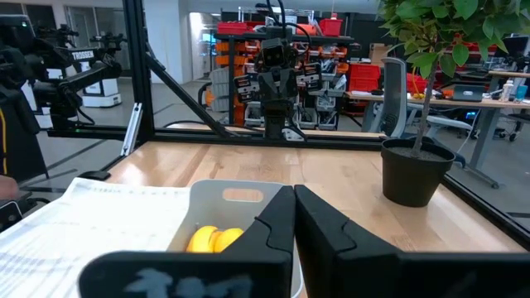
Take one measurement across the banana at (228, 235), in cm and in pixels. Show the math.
Physical span ≈ 3.9 cm
Endpoints: (214, 248), (238, 228)
Span in the image = √((238 - 214)² + (248 - 228)²) = 31 px
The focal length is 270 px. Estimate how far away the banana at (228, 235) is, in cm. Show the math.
Depth = focal length · physical span / span in the image = 270 · 3.9 / 31 = 34.0 cm
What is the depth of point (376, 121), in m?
2.140
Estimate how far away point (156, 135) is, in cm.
75.4
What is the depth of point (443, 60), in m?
0.388
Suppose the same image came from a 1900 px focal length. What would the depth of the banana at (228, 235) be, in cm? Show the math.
Depth = focal length · physical span / span in the image = 1900 · 3.9 / 31 = 239.0 cm
